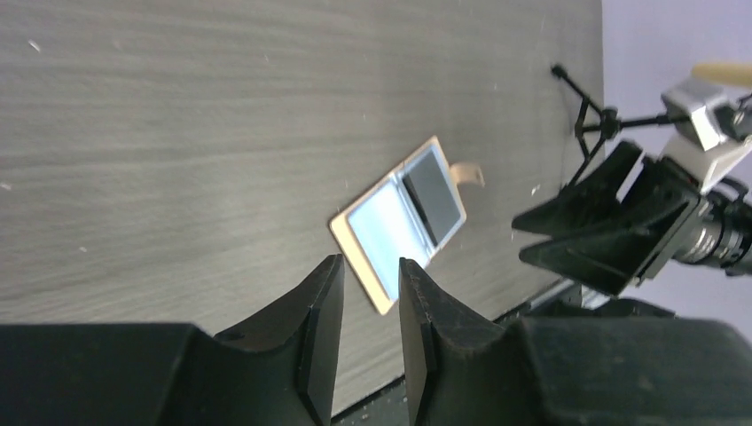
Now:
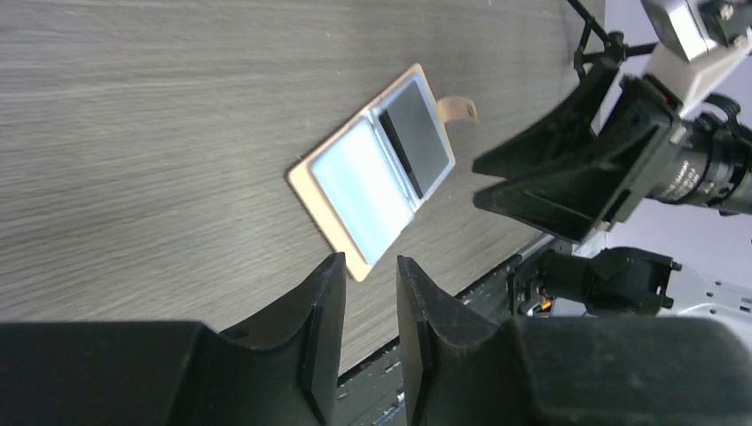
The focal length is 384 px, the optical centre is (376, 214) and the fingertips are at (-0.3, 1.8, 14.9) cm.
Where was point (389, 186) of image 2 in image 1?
[410, 235]
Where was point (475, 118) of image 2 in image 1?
[481, 181]
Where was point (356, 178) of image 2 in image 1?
[383, 228]
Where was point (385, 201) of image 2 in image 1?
[406, 248]
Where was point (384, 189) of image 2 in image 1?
[406, 238]
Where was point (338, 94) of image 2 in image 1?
[370, 161]
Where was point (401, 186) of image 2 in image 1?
[419, 236]
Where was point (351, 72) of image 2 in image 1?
[381, 144]
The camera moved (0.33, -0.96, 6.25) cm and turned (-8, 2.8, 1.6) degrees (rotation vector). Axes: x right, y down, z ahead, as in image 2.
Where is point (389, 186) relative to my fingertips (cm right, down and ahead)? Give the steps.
In image 1: (410, 235)
Lens distortion: small
With the camera's turn undone = (410, 235) rotated by (8, -2.8, -1.6) degrees = (391, 181)
Disparity in y = 181 - 186 = -5 px, too small to triangulate
Estimated depth: about 30.7 cm
Right of the camera = (x - centre x) * depth / focal length = (389 - 376) * 30.7 / 384 = 1.0 cm
Down from the camera = (y - centre y) * depth / focal length = (186 - 214) * 30.7 / 384 = -2.2 cm
Offset = (right, down, depth) - fingertips = (1.0, -2.2, 30.7) - (-0.3, 1.8, 14.9) = (1.3, -4.0, 15.8) cm
Is that point where the fingertips would close? no
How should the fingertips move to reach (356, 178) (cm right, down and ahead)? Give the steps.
In image 1: (383, 228)
Lens distortion: small
With the camera's turn undone = (383, 228) rotated by (8, -2.8, -1.6) degrees = (364, 174)
Disparity in x = 364 - 356 = 8 px, too small to triangulate
Estimated depth: about 28.2 cm
Right of the camera = (x - centre x) * depth / focal length = (356 - 376) * 28.2 / 384 = -1.5 cm
Down from the camera = (y - centre y) * depth / focal length = (178 - 214) * 28.2 / 384 = -2.6 cm
Offset = (right, down, depth) - fingertips = (-1.5, -2.6, 28.2) - (-0.3, 1.8, 14.9) = (-1.2, -4.4, 13.3) cm
Is that point where the fingertips would close? no
